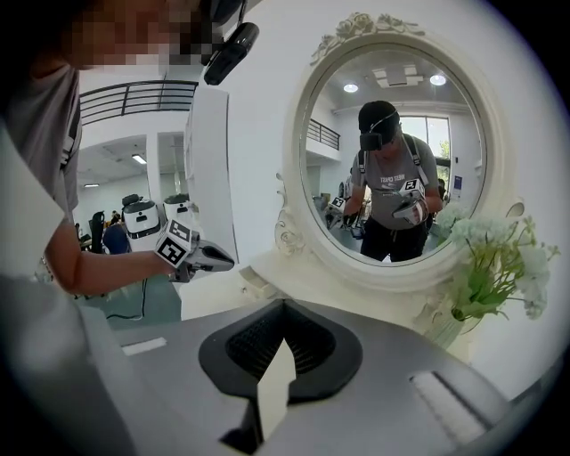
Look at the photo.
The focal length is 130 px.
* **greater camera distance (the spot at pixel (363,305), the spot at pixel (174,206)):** The spot at pixel (174,206)
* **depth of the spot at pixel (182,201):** 187.7 cm
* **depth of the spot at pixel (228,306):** 40.8 cm
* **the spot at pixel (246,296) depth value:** 44.4 cm
